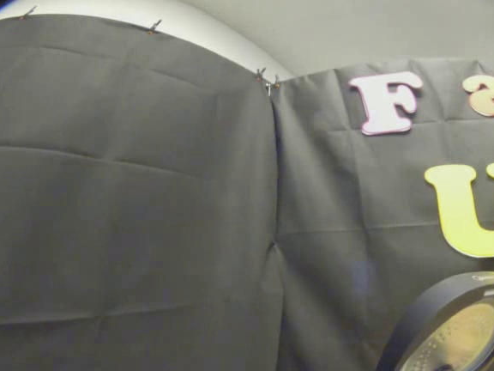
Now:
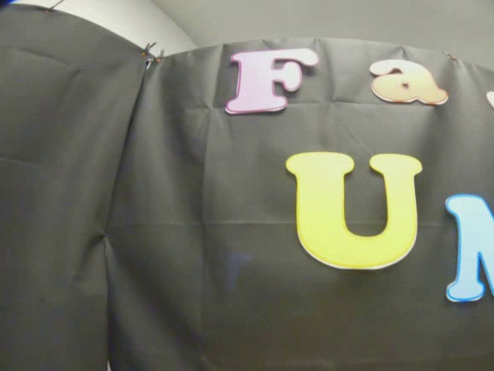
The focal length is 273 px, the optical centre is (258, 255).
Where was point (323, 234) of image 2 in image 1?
[462, 232]
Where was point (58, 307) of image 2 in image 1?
[241, 304]
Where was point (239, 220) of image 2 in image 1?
[398, 223]
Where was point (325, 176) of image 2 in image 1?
[456, 184]
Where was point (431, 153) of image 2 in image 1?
out of view
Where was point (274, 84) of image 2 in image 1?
[396, 107]
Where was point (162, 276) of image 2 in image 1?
[336, 273]
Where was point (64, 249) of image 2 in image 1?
[245, 253]
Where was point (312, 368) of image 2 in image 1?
hidden
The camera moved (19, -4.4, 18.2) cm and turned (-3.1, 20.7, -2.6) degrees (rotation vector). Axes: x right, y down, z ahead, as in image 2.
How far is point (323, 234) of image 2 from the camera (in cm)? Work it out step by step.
Match in image 1: (462, 232)
Lens distortion: too large to triangulate
Estimated depth ≈ 62.1 cm
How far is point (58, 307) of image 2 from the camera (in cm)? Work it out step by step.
Match in image 1: (241, 304)
Lens distortion: too large to triangulate
Estimated depth ≈ 58.7 cm
